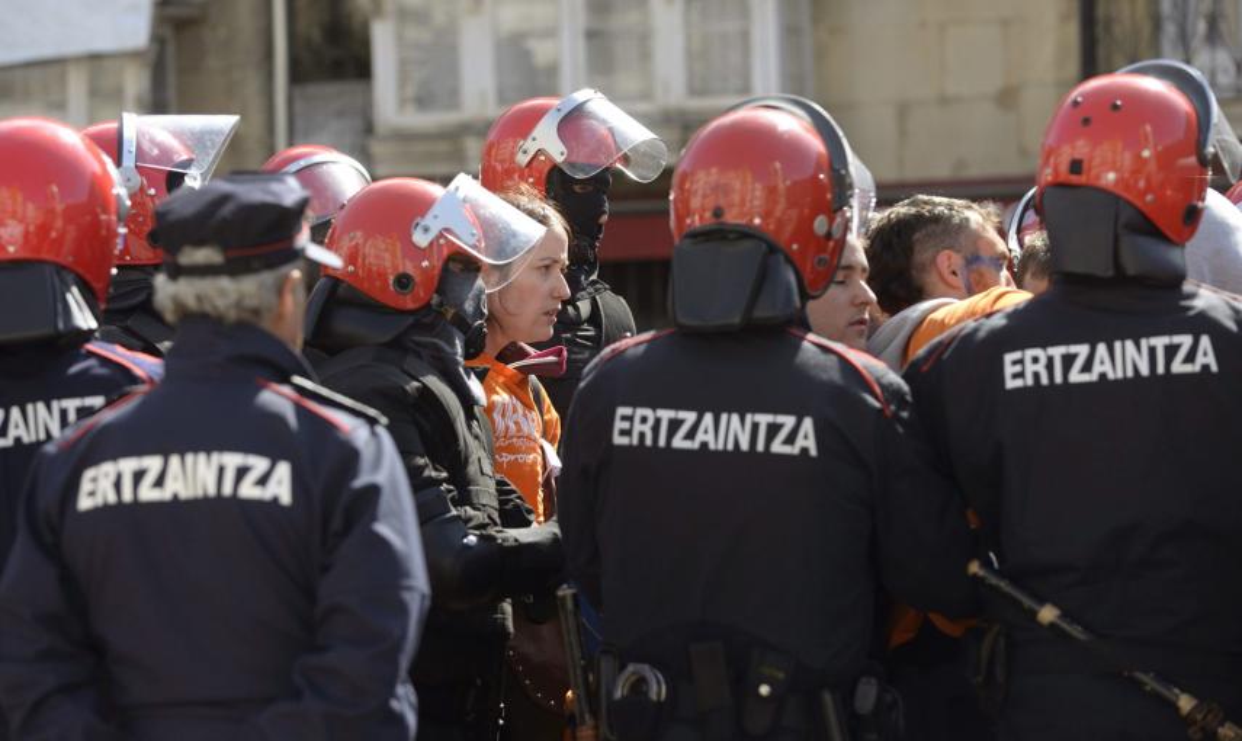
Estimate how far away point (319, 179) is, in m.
13.094
